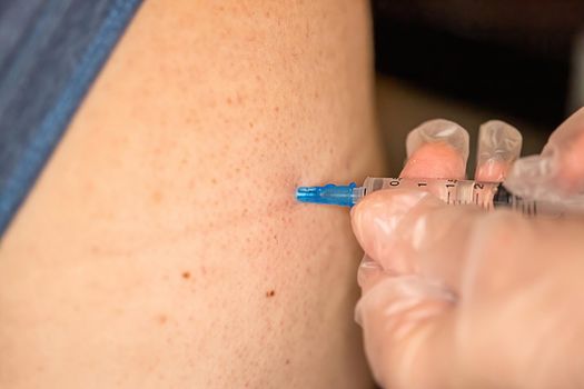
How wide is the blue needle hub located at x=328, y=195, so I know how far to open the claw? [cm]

0.6

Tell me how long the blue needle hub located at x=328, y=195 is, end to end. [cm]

1.9

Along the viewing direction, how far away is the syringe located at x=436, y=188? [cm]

28.0

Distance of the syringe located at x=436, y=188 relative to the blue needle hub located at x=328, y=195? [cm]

3.3

